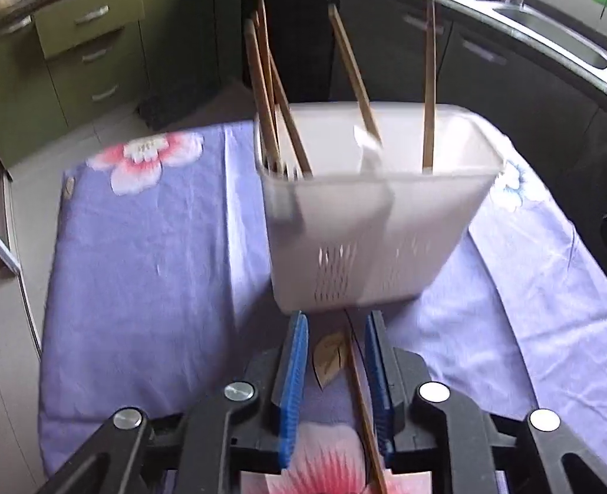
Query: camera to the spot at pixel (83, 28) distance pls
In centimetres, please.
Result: 107.7 cm.
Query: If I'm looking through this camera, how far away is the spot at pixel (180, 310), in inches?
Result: 11.7 in.
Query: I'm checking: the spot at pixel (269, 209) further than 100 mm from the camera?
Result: Yes.
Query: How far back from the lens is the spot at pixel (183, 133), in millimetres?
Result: 438 mm.
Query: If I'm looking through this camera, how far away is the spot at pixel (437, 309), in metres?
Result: 0.304 m.
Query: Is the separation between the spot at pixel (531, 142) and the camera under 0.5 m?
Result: No.
